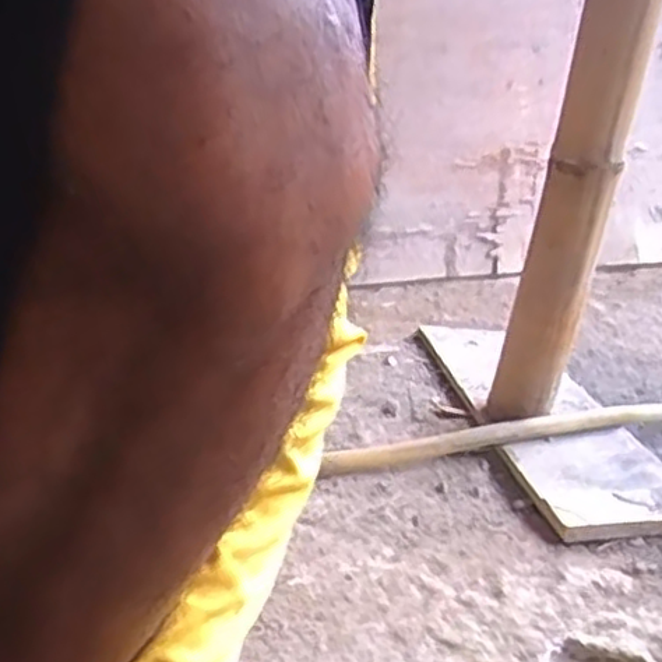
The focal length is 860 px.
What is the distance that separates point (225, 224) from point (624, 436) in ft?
2.749

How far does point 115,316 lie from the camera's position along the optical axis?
0.200m

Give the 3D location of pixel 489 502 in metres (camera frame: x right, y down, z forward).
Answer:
(0.152, 0.164, 0.821)

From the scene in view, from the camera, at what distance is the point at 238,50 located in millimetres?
170

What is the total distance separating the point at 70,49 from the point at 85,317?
61 millimetres

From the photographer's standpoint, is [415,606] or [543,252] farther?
[543,252]

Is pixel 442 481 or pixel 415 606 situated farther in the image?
pixel 442 481

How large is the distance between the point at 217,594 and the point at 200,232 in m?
0.224

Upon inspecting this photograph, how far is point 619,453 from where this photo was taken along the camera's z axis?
0.899 metres

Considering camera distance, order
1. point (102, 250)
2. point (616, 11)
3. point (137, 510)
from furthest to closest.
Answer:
1. point (616, 11)
2. point (137, 510)
3. point (102, 250)

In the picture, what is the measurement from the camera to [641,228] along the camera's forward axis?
182.5 centimetres

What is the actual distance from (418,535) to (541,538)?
0.109 metres

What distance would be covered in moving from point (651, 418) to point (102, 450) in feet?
2.989

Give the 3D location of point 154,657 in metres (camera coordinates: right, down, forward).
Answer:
(-0.072, 0.133, 0.350)

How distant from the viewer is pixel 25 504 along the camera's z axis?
0.249 meters

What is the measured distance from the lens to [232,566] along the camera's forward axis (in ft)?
1.202

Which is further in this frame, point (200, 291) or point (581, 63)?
point (581, 63)

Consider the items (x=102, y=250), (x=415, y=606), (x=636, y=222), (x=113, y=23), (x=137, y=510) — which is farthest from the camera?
(x=636, y=222)

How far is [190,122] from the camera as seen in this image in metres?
0.169

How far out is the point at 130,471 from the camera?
24.0cm

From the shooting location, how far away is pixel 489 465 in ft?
2.881

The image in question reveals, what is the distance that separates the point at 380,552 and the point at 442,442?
0.671 ft

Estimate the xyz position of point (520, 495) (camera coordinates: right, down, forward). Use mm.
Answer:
(182, 158, 826)
